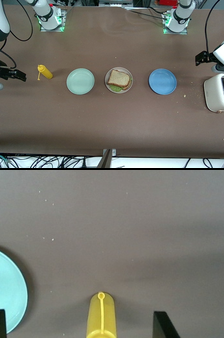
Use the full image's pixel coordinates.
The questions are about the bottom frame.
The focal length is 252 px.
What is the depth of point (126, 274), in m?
0.498
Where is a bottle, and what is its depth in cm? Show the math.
Location: (101, 327)
Opposite edges: (87, 329), (116, 329)
Span in the image = 116 - 87 = 29 px
Real span: about 4.8 cm
Depth = focal length * real span / span in the image = 252 * 4.8 / 29 = 41.7 cm
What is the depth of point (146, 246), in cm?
48.9
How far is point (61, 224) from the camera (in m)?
0.487
